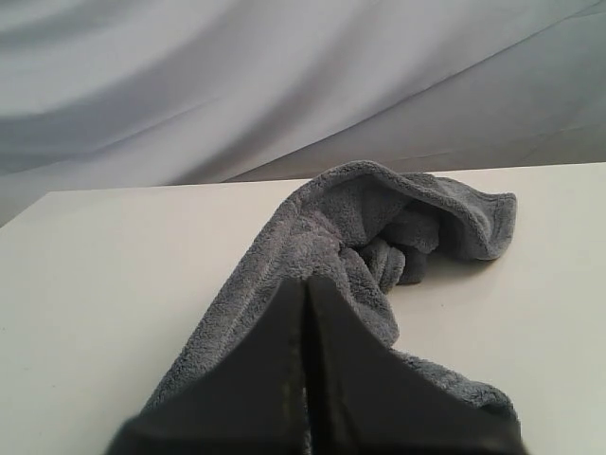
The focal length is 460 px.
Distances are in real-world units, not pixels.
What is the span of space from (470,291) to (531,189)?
0.239 metres

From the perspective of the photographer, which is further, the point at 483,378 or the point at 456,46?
the point at 456,46

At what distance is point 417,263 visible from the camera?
0.447 meters

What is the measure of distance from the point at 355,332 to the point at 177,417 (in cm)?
4.0

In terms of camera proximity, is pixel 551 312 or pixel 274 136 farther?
pixel 274 136

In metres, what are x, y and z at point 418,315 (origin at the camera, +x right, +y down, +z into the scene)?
(0.102, 0.095, 0.409)

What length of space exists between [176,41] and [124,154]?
1.055 ft

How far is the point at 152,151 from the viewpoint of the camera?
115.1cm

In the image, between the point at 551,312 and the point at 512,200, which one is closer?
the point at 551,312

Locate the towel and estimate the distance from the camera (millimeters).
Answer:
(350,223), 421 millimeters

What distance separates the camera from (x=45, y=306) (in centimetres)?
48.4

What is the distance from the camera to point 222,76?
3.443 feet

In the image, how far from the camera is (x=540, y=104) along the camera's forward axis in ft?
3.418

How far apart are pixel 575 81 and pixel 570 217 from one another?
0.634m

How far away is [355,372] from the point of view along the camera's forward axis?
72mm

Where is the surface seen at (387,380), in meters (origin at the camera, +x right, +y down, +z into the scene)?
(0.013, 0.026, 0.070)

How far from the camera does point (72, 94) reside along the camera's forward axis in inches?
42.95

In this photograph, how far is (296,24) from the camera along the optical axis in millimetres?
980
